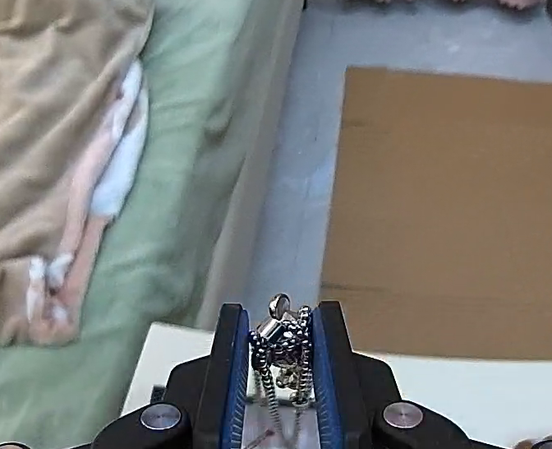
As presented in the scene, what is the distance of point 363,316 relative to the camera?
85.4 cm

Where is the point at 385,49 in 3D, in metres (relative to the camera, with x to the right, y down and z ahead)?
(0.312, -0.492, 1.354)

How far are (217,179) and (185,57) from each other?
0.546 ft

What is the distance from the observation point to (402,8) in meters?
1.495

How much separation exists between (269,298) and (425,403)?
1.932ft

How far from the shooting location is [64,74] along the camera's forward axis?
505 millimetres

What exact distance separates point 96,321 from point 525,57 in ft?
4.499

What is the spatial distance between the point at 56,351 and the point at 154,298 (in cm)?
9.6

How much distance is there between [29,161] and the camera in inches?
17.14

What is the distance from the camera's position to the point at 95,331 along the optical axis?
37.6 cm

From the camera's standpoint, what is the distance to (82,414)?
0.333m

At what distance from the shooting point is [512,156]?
1.052m

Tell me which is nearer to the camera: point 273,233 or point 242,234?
point 242,234

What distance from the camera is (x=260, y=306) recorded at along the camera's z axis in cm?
88.4

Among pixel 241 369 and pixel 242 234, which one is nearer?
pixel 241 369

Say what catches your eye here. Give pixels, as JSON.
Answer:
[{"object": "silver bead chain", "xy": [282, 349]}]

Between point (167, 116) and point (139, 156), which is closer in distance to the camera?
point (139, 156)

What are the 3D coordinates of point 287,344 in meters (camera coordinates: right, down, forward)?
(0.003, 0.029, 0.122)
